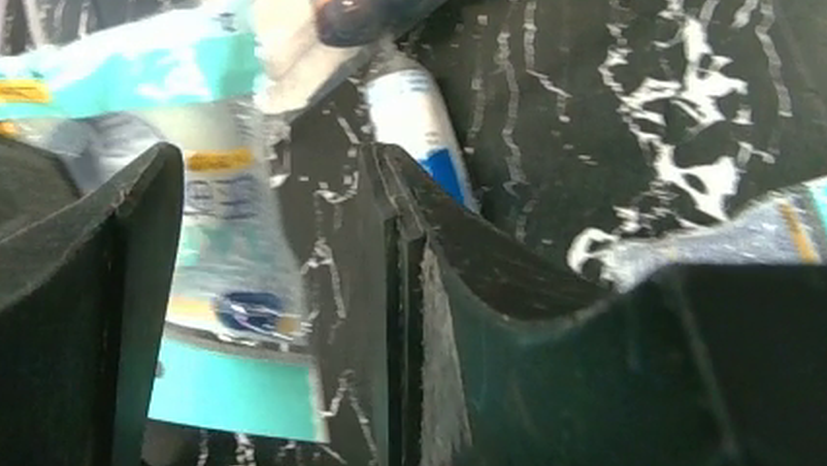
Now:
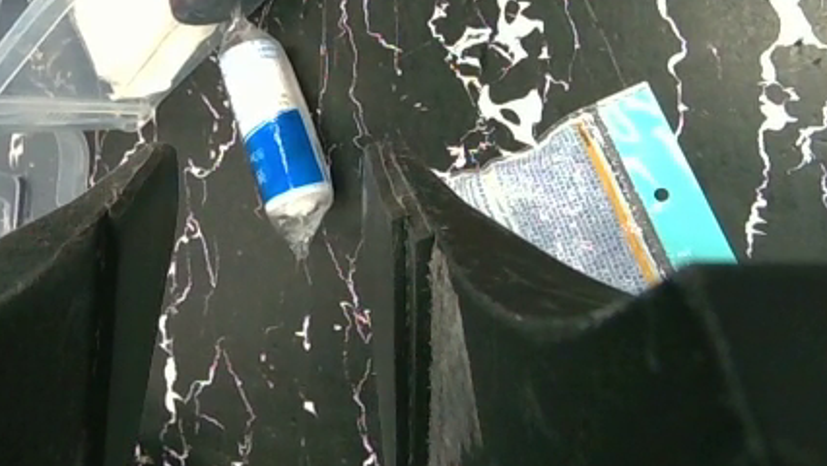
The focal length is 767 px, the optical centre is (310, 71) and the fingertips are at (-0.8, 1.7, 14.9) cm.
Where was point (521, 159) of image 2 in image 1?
[709, 236]
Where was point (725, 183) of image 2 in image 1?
out of view
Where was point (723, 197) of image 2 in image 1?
out of view
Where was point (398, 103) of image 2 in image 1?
[561, 153]
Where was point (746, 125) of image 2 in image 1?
out of view
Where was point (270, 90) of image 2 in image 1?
[419, 125]
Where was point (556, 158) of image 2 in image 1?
[754, 242]
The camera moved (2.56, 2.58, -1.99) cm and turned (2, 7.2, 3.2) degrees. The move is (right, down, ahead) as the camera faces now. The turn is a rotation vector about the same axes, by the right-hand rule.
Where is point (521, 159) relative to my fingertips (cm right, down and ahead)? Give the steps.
Same point in image 1: (709, 236)
Lens distortion: small
With the camera's turn undone = (709, 236) rotated by (-2, -7.2, -3.2) degrees = (605, 235)
Disparity in x = 605 - 521 = 84 px
Pixels from centre = 605 - 310 = 295 px
Depth = (focal length * move right - pixels from centre * move ahead) / disparity = (767 * 2.56 - 295 * (-1.99)) / 84 = (1963.52 - (-587.05)) / 84 = 2550.57 / 84 = 30.4 cm
Right of the camera = (x - centre x) * depth / focal length = (521 - 310) * 30.4 / 767 = 8.4 cm
Down from the camera = (y - centre y) * depth / focal length = (159 - 71) * 30.4 / 767 = 3.5 cm
From the fingertips = (right, down, depth) - fingertips = (8.4, 3.5, 30.4) - (-0.8, 1.7, 14.9) = (9.2, 1.8, 15.5) cm
Would the fingertips close on that exact spot? no
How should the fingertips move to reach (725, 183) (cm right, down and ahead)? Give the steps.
Same point in image 1: out of view, so can't triangulate
Depth ~ 26.1 cm
Right of the camera ~ 14.3 cm
Down from the camera ~ 3.9 cm
From the fingertips = (right, down, depth) - fingertips = (14.3, 3.9, 26.1) - (-0.8, 1.7, 14.9) = (15.1, 2.2, 11.2) cm
Would the fingertips close on that exact spot? no
